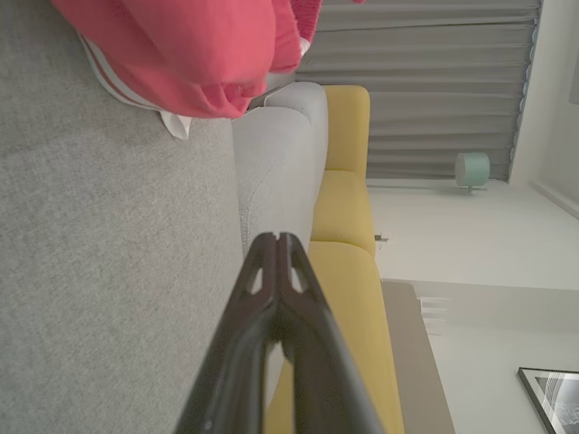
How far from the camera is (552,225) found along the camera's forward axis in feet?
9.03

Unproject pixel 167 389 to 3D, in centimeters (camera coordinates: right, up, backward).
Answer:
(-7.5, -10.6, -22.8)

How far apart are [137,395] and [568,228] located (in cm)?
323.4

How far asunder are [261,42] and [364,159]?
9.508 ft

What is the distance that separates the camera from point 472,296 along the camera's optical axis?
80.45 inches

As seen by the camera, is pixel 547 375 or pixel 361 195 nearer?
pixel 547 375

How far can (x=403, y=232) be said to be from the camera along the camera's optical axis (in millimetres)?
2659

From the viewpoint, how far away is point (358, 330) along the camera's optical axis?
1219 millimetres

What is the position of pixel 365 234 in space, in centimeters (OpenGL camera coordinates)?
(37.7, -8.7, -191.2)

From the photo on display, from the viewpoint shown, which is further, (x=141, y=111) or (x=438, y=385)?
(x=438, y=385)

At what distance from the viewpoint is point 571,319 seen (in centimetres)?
202.6

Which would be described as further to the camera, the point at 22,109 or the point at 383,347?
the point at 383,347

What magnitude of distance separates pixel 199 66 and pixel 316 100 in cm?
205.7

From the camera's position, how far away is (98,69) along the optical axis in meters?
0.15

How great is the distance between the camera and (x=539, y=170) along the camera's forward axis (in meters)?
3.58

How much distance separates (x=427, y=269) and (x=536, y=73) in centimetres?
232.6

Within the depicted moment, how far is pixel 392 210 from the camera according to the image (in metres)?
3.03
